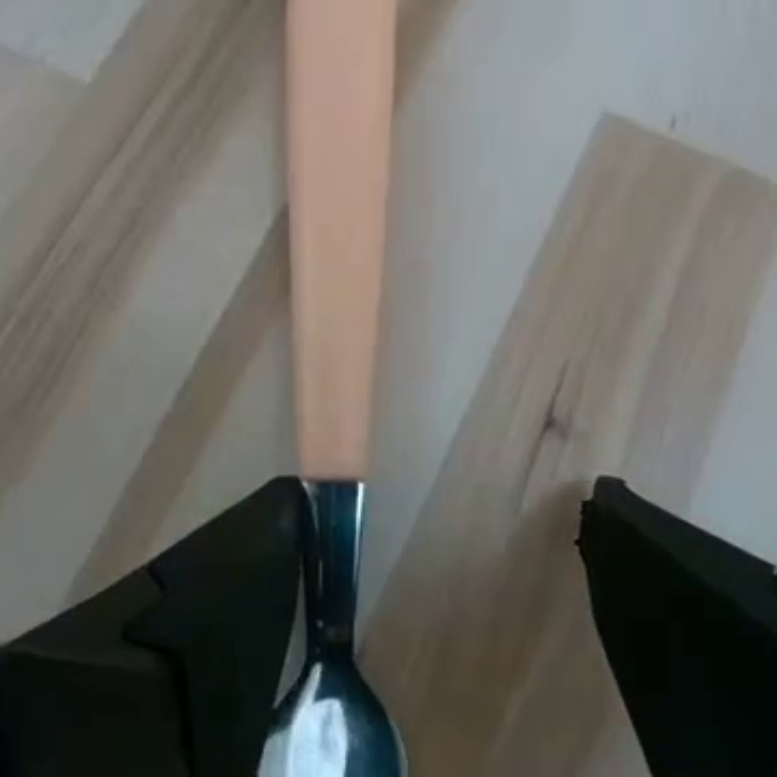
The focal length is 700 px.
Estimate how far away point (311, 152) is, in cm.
9.7
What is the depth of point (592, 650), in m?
0.096
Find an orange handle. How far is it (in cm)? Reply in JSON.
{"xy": [339, 42], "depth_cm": 9.8}
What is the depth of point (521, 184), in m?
0.107
